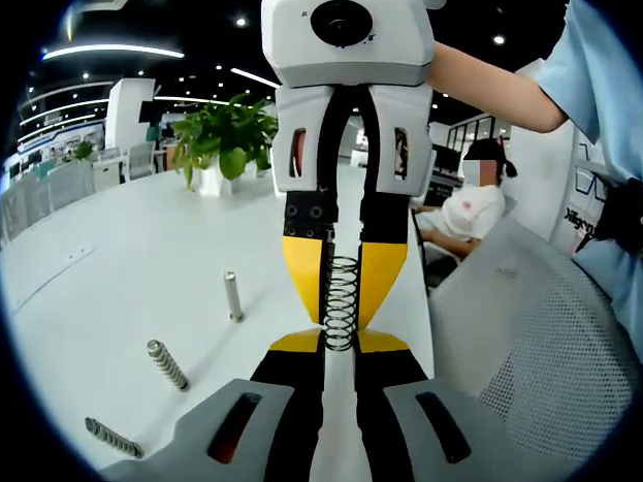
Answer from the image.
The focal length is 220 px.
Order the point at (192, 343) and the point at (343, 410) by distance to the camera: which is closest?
the point at (343, 410)

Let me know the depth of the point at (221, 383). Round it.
14 cm

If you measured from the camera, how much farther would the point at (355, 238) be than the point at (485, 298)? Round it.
25 cm

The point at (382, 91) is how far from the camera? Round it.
8 cm

